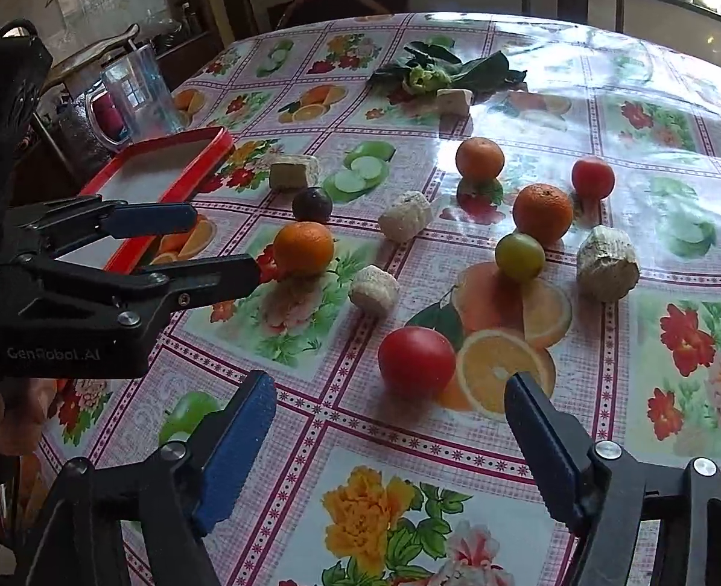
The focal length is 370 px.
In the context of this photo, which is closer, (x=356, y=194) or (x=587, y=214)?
(x=587, y=214)

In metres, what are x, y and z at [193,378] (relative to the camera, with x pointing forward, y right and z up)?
(0.194, -0.096, -0.049)

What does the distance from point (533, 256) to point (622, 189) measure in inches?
4.95

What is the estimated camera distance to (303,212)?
24.4 cm

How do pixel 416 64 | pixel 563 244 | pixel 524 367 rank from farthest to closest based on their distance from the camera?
1. pixel 416 64
2. pixel 563 244
3. pixel 524 367

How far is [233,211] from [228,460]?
0.244 metres

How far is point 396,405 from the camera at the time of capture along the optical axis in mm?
162

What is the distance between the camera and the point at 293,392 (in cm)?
17.6

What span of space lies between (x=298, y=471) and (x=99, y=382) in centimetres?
16.3

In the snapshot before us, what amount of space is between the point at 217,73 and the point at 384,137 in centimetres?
37.8

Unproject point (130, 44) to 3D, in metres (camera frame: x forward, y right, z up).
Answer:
(0.718, -0.667, 0.677)

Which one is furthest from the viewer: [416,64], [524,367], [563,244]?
[416,64]

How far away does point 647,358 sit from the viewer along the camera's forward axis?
0.140m

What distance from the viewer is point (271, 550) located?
0.420 feet

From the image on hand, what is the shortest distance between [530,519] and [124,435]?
0.215 m

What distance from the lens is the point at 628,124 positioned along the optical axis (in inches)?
9.90

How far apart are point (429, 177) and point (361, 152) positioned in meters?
0.074

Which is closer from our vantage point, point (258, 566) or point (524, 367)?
point (258, 566)

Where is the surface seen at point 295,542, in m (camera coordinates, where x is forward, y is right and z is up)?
(0.129, -0.029, -0.105)

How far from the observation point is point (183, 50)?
47.91 inches

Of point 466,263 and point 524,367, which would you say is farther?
point 466,263

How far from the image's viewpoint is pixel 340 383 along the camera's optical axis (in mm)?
174

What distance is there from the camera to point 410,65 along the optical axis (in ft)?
1.162
